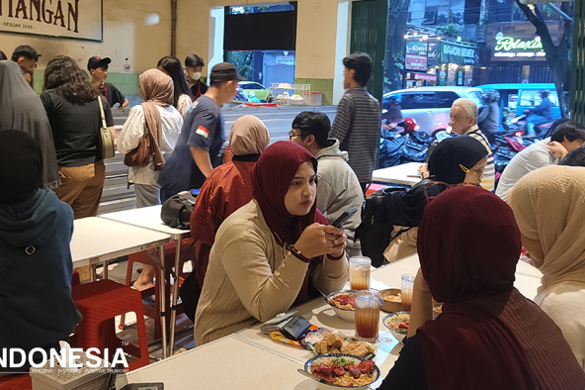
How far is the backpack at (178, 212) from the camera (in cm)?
322.9
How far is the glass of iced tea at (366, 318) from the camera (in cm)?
178.6
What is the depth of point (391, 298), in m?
2.044
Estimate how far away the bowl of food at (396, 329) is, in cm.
186.7
